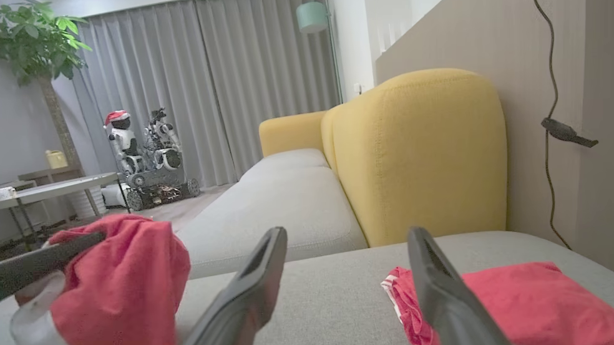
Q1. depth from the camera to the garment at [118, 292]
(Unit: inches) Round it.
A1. 9in

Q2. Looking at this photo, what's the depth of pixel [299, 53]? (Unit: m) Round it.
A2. 3.80m

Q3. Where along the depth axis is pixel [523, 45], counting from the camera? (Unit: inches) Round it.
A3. 22in

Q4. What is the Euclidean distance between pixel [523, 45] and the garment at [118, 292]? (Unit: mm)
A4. 728mm

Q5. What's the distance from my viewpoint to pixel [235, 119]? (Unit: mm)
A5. 3907mm

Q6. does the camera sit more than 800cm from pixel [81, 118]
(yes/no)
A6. No

